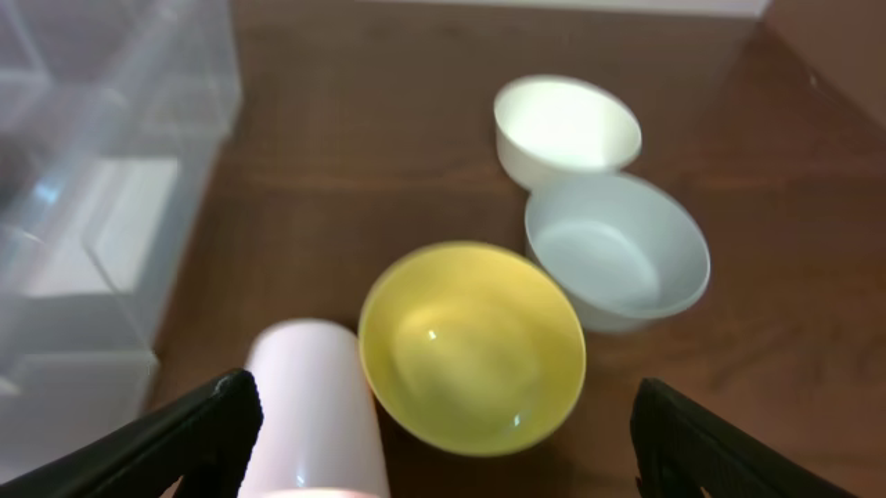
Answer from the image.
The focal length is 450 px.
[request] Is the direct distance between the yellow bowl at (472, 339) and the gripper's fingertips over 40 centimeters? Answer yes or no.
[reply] no
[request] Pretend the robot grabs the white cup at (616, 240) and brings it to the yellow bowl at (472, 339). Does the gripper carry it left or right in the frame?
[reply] left
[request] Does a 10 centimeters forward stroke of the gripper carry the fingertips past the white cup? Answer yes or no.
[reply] no
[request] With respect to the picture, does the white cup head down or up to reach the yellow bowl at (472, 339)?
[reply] down
